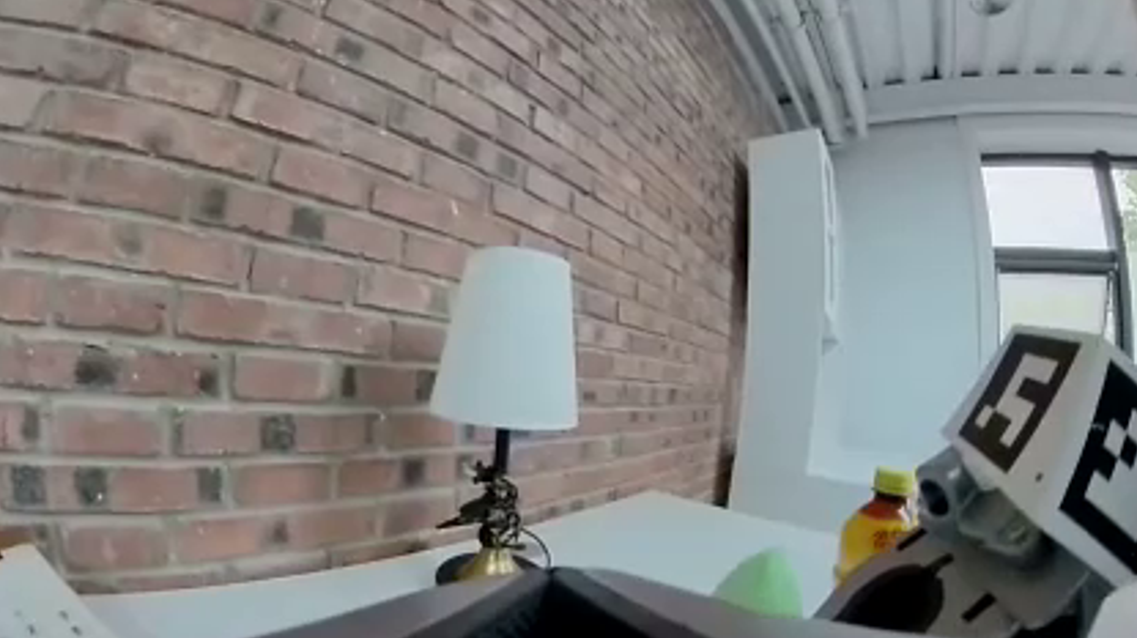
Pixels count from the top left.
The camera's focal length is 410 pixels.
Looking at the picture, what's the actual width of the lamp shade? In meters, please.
That'd be about 0.126m.

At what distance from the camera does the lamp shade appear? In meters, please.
Somewhere near 0.388m.

